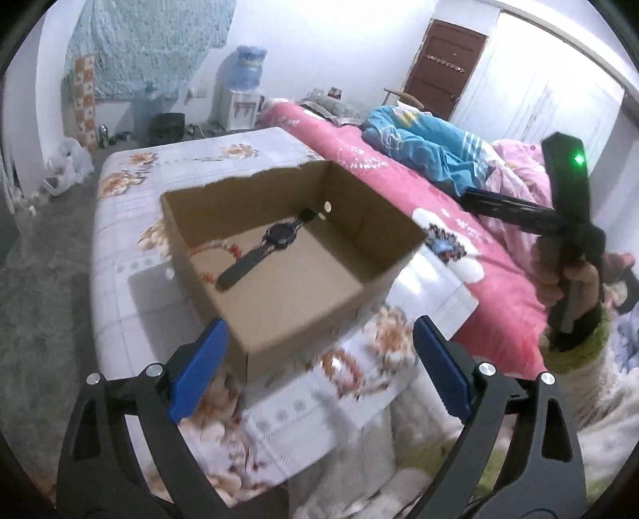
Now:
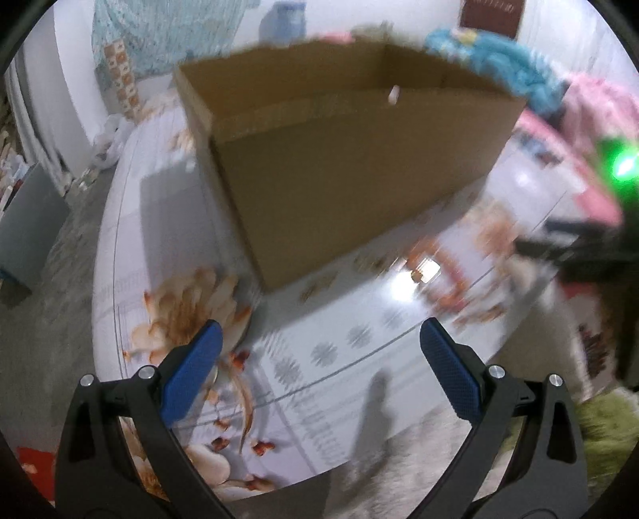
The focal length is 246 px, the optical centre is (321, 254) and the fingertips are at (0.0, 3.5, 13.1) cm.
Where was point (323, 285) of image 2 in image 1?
[277, 378]
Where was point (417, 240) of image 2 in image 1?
[330, 348]
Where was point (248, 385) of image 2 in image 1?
[243, 435]
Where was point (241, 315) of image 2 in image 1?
[232, 396]
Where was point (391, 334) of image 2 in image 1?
[316, 402]
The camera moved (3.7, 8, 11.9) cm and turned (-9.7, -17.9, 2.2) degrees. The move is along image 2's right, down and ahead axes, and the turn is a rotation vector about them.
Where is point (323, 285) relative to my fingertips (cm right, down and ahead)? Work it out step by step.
Same point in image 1: (277, 378)
Lens distortion: too large to triangulate
Depth by eye ≈ 16.4 cm
Right of the camera = (x - centre x) × depth / focal length = (323 - 321) × 16.4 / 246 = 0.1 cm
Down from the camera = (y - centre y) × depth / focal length = (285 - 254) × 16.4 / 246 = 2.1 cm
From the fingertips = (right, down, depth) - fingertips = (0.1, 2.1, 16.4) - (0.0, 3.5, 13.1) = (0.1, -1.4, 3.3) cm
Would closing now pinch that exact spot? no
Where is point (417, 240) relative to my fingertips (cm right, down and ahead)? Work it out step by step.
Same point in image 1: (330, 348)
Lens distortion: too large to triangulate
Depth by eye ≈ 18.8 cm
Right of the camera ≈ 7.7 cm
Down from the camera ≈ -1.1 cm
From the fingertips = (right, down, depth) - fingertips = (7.7, -1.1, 18.8) - (0.0, 3.5, 13.1) = (7.7, -4.6, 5.7) cm
Would closing now pinch that exact spot? no
